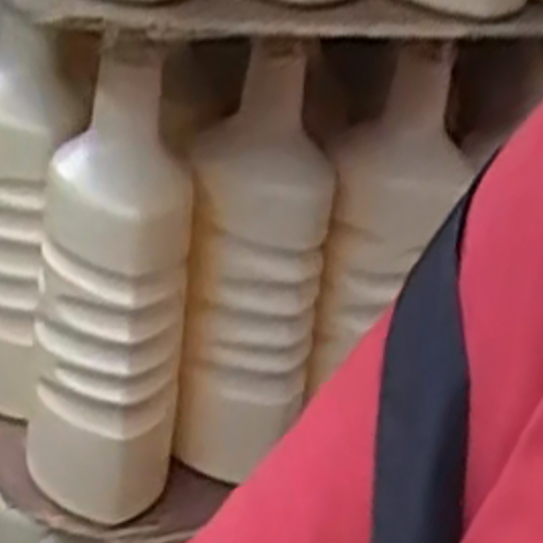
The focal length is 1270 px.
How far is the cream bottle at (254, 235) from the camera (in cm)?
64.2
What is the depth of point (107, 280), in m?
0.585
